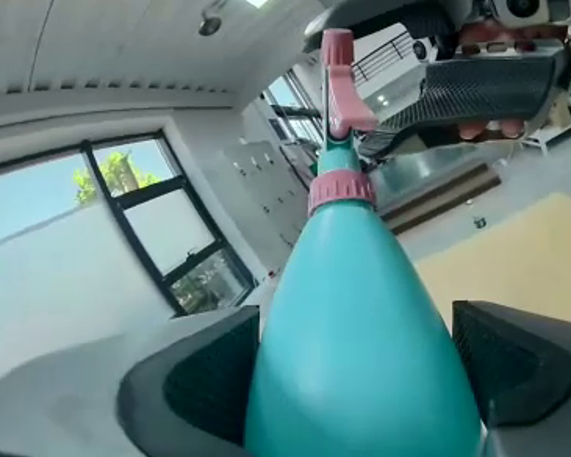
Okay, the point at <254, 68> versus the point at <512, 176>: which one's closer to the camera?
A) the point at <512, 176>
B) the point at <254, 68>
Answer:
A
Find out if the point at <254, 212> is farther than 3 m from the camera
A) No
B) Yes
Answer:
A
What depth would a depth sensor at the camera report for the point at <238, 165>?
A) 2.42 m
B) 3.89 m
C) 6.26 m
D) 10.06 m
Answer:
A
Give me the range from the camera to the point at <291, 207>.
A) 2.79 m
B) 4.03 m
Answer:
A
Can you tell how far the point at <262, 197> is from the camera?
A) 2.49 m
B) 1.15 m
Answer:
A
